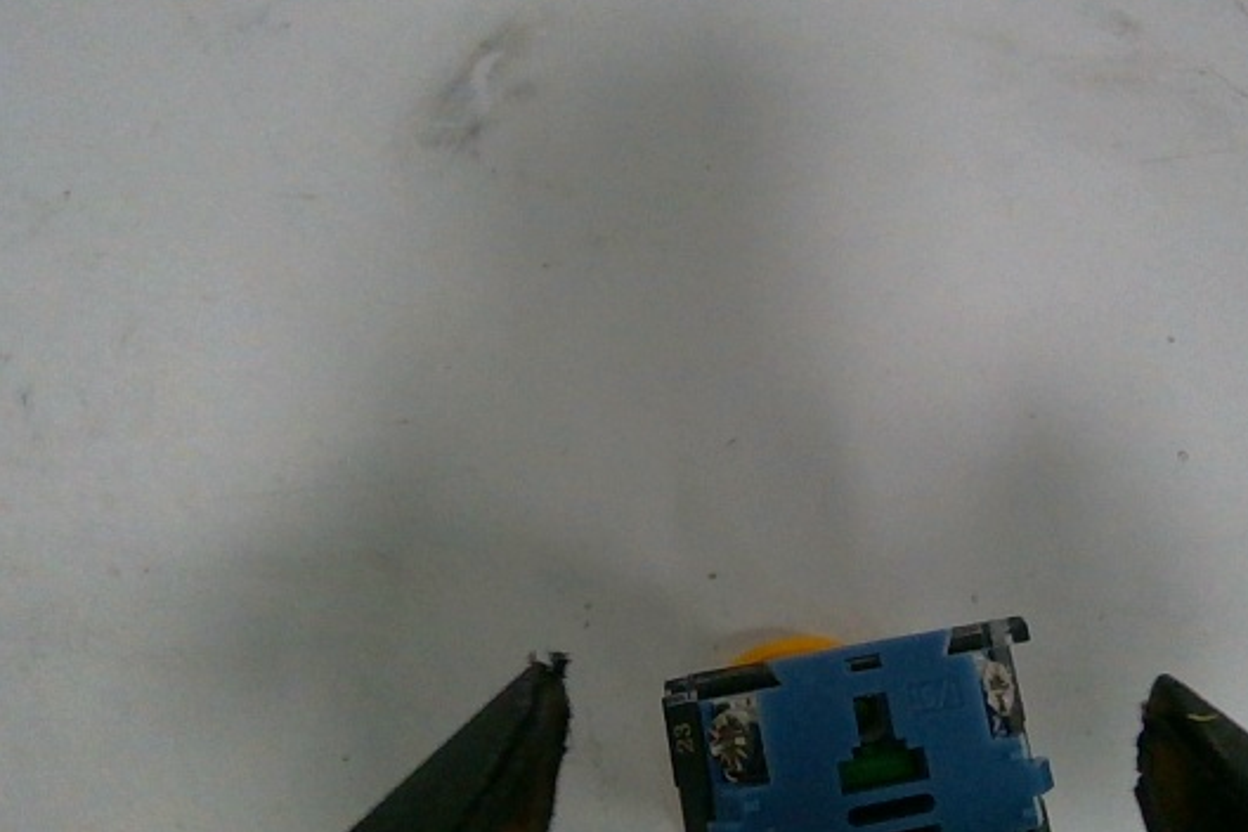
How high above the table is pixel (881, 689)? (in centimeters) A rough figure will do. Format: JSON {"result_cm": 8}
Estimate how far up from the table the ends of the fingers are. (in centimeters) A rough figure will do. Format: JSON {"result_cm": 6}
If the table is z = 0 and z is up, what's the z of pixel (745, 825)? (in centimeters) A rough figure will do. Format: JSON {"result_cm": 7}
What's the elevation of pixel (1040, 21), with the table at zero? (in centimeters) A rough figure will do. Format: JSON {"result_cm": 0}
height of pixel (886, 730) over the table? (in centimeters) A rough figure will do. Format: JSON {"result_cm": 7}
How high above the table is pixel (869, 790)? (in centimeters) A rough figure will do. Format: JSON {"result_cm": 7}
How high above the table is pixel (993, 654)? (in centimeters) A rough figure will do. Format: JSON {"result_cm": 7}
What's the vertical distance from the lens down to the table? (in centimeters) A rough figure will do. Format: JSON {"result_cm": 16}
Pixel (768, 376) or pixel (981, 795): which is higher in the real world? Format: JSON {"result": "pixel (981, 795)"}
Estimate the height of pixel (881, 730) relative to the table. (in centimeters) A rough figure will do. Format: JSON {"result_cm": 7}
